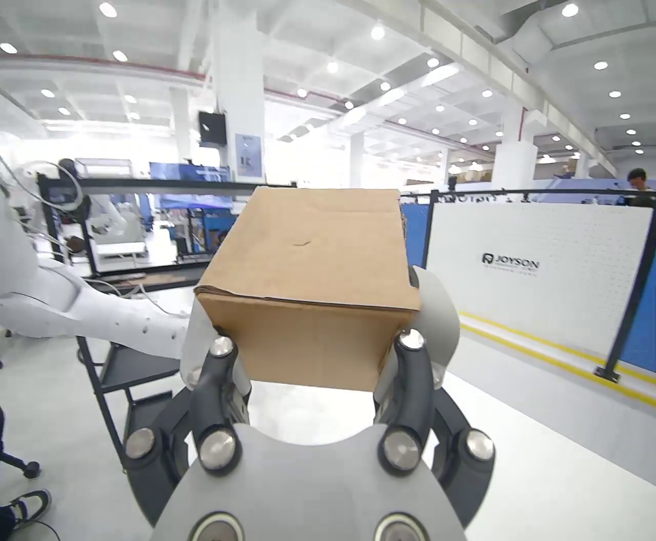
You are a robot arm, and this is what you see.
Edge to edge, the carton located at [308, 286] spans 8 centimeters.
